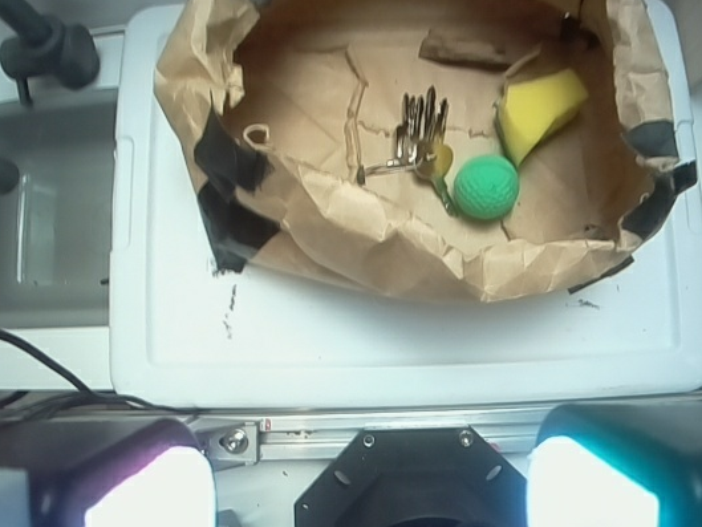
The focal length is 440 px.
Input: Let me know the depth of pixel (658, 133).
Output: 18.9 cm
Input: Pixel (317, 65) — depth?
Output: 31.2 cm
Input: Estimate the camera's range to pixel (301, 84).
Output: 31.0 cm
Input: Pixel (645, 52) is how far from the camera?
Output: 19.5 cm
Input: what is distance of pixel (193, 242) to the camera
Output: 28.8 cm
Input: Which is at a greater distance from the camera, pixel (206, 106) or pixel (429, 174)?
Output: pixel (429, 174)
